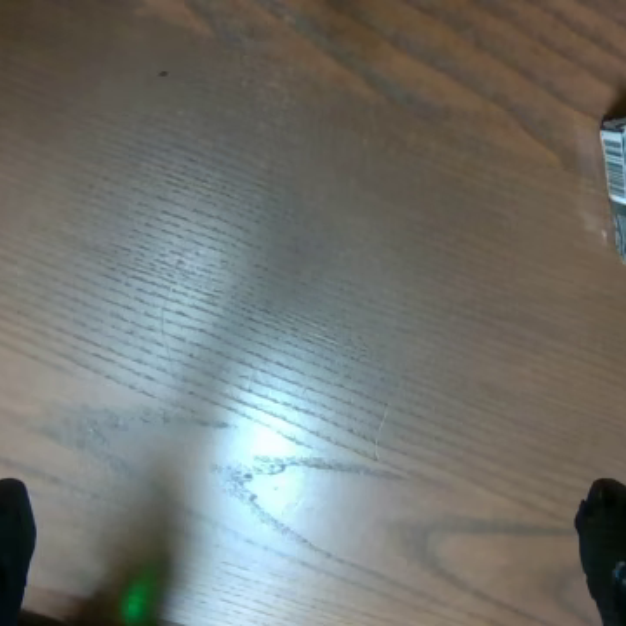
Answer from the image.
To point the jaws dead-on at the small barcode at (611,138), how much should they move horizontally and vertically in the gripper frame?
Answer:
Shift 13.1 centimeters to the right and 3.5 centimeters up.
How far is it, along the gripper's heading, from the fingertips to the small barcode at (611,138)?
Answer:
17.4 centimeters forward.
